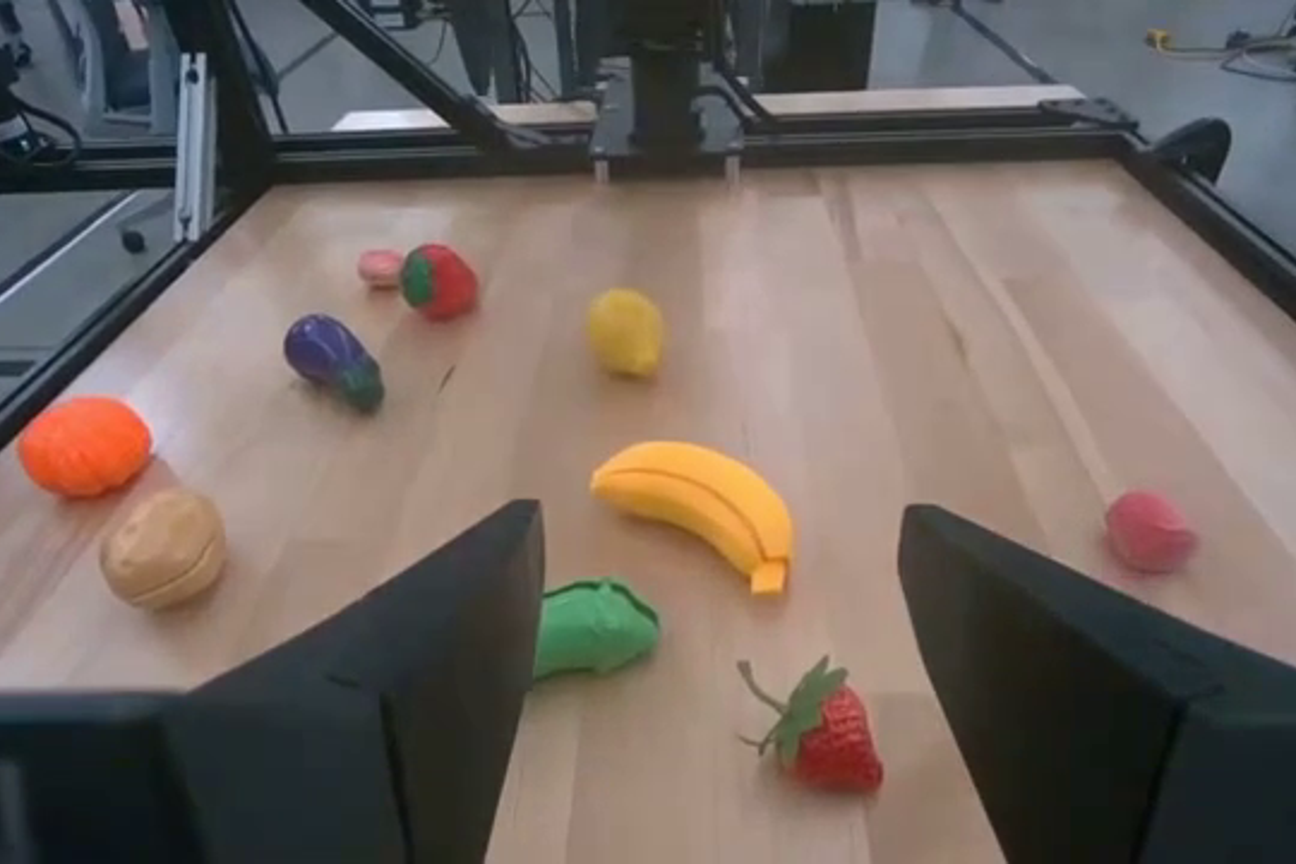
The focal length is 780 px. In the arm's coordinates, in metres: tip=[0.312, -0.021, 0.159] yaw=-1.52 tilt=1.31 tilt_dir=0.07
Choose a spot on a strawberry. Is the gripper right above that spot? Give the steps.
Strawberry: at (822, 726)
Spot straight below the gripper: below the image
Offset right in the image ≈ 0.038 m
Offset up in the image ≈ 0.064 m
Image right, in the arm's axes = (cos(yaw), sin(yaw)) = (cos(-1.52), sin(-1.52)) = (0.051, -0.999)
Image up, in the arm's axes = (-sin(yaw), cos(yaw)) = (0.999, 0.051)
Move = offset right × image right + offset up × image up = 0.038 × (0.051, -0.999) + 0.064 × (0.999, 0.051) = (0.066, -0.035) m
Goal = tip + move = (0.312, -0.021) + (0.066, -0.035) = (0.378, -0.056) m
Length of the move = √(0.066² + (-0.035)²) = 0.075 m
Lined up (within 0.02 m)? 0.075 ≥ 0.02, so no
